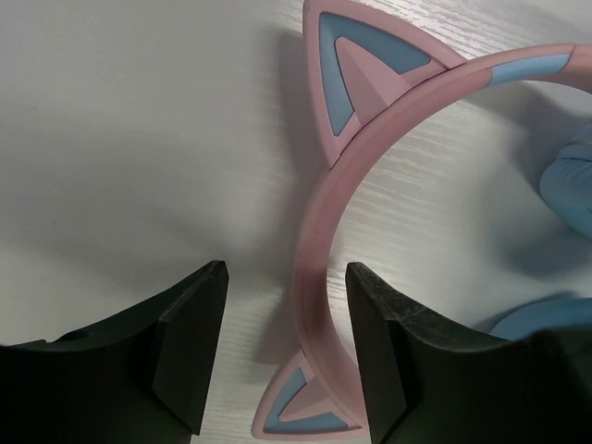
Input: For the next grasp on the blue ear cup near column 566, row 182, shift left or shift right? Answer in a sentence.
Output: Compared with the jaws, the blue ear cup near column 566, row 182 is off to the right.
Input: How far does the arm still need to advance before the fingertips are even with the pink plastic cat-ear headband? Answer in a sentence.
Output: Projected onto the approach axis, the distance from the fingertips to the pink plastic cat-ear headband comes to 2.5 centimetres.
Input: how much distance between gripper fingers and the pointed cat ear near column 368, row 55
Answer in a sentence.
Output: The pointed cat ear near column 368, row 55 is located 8.4 centimetres from the end effector's fingertips.
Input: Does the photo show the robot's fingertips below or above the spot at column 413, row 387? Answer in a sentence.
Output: In the photo, the robot's fingertips are above the spot at column 413, row 387.
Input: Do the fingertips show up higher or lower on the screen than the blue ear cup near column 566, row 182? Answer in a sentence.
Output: In the picture, the fingertips appear lower than the blue ear cup near column 566, row 182.
